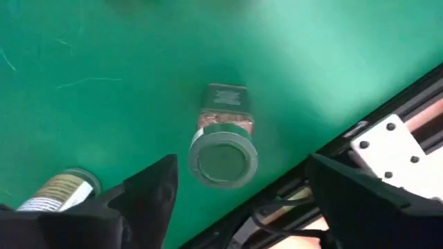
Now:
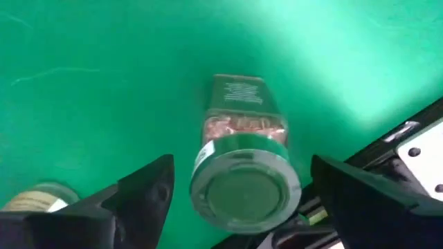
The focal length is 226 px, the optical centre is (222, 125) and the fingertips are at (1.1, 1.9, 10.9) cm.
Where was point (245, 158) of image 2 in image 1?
[222, 137]
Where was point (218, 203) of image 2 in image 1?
[206, 166]
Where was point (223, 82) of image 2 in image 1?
[214, 90]
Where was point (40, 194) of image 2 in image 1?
[70, 177]
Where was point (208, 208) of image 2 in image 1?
[199, 169]
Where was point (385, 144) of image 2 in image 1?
[343, 139]
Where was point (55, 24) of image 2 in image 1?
[90, 45]
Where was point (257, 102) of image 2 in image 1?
[236, 104]
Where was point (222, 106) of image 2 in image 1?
[211, 106]
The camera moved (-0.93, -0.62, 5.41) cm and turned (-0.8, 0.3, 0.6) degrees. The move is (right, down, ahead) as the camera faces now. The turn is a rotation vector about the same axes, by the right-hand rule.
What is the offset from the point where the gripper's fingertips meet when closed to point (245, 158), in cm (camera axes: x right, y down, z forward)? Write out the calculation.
Same point in image 1: (222, 137)
Lens distortion: small
Corrected for the turn = (222, 137) rotated by (0.8, -0.3, -0.6) degrees = (221, 134)
Disparity in x = 221 − 245 = -24 px
Pixels from centre = 221 − 222 = -1 px
Depth = (focal length × move right − pixels from centre × move ahead) ÷ disparity = (226 × (-0.93) − (-1) × 5.41) ÷ (-24) = (-210.18 − (-5.41)) ÷ (-24) = -204.77 ÷ (-24) = 8.5 cm
Right of the camera = (x − centre x) × depth ÷ focal length = (245 − 222) × 8.5 ÷ 226 = 0.9 cm
Down from the camera = (y − centre y) × depth ÷ focal length = (158 − 125) × 8.5 ÷ 226 = 1.2 cm
Offset = (right, down, depth) − fingertips = (0.9, 1.2, 8.5) − (1.1, 1.9, 10.9) = (-0.2, -0.7, -2.4) cm
If I closed now, would that point be between the fingertips? maybe
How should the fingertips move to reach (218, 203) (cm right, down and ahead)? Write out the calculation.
Same point in image 1: (206, 166)
Lens distortion: small
Corrected for the turn = (206, 166) rotated by (0.8, -0.3, -0.6) degrees = (205, 163)
Disparity in y = 163 − 203 = -40 px
Pixels from centre = 163 − 125 = 38 px
Depth = (focal length × move down − pixels from centre × move ahead) ÷ disparity = (226 × (-0.62) − 38 × 5.41) ÷ (-40) = (-140.12 − 205.58) ÷ (-40) = -345.7 ÷ (-40) = 8.6 cm
Right of the camera = (x − centre x) × depth ÷ focal length = (218 − 222) × 8.6 ÷ 226 = -0.2 cm
Down from the camera = (y − centre y) × depth ÷ focal length = (203 − 125) × 8.6 ÷ 226 = 3.0 cm
Offset = (right, down, depth) − fingertips = (-0.2, 3.0, 8.6) − (1.1, 1.9, 10.9) = (-1.3, 1.1, -2.3) cm
If I closed now, would that point be between the fingertips? maybe
